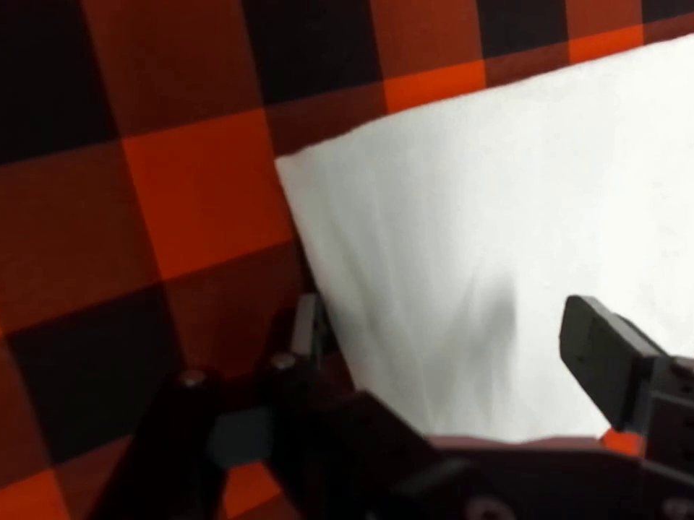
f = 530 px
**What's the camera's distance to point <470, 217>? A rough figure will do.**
18 centimeters

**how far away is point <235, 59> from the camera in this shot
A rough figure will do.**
15 centimeters

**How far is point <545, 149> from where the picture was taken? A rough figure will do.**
19 centimeters

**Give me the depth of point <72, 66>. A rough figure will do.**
13 centimeters

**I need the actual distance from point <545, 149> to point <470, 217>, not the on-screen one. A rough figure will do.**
4 centimeters

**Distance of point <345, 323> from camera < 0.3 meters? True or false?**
True

